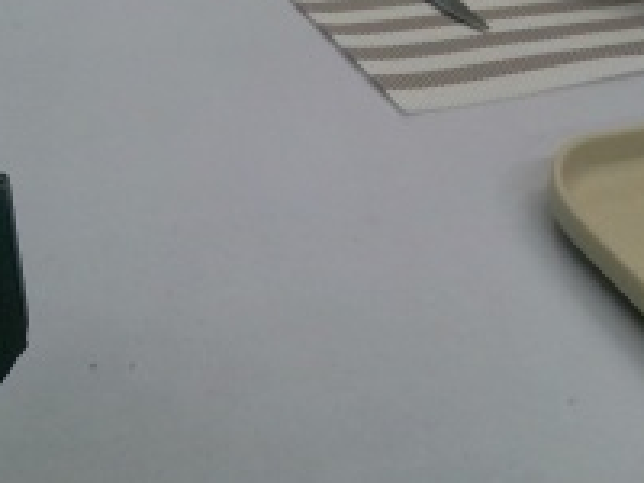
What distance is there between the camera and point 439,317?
18.5 centimetres

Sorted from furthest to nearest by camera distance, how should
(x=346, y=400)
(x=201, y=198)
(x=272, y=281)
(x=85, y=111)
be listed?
(x=85, y=111)
(x=201, y=198)
(x=272, y=281)
(x=346, y=400)

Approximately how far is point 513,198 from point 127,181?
0.396 feet

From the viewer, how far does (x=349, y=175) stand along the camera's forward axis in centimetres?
22.2

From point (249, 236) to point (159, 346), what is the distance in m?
0.044

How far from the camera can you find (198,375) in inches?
6.39

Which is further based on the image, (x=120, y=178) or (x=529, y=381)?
(x=120, y=178)

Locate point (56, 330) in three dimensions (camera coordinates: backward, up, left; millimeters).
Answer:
(-166, -21, 63)

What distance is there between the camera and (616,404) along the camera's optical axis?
0.172 metres

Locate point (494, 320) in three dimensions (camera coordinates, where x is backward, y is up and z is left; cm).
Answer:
(-18.6, -2.0, -4.5)

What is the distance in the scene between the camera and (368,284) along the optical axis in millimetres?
189

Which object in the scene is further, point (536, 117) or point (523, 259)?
point (536, 117)

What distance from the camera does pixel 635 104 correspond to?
0.927 feet

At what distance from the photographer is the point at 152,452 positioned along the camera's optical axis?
147mm

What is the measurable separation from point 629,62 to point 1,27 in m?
0.266

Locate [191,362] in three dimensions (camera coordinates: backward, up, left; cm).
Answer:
(-16.4, -2.8, 3.0)

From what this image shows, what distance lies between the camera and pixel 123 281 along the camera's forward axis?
0.179 m

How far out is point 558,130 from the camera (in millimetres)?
260

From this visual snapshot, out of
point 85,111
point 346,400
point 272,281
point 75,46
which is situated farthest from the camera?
point 75,46

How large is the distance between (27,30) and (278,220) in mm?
141

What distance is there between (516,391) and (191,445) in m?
0.077

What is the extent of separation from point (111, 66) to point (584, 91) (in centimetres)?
18.8

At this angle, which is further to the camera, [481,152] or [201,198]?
[481,152]
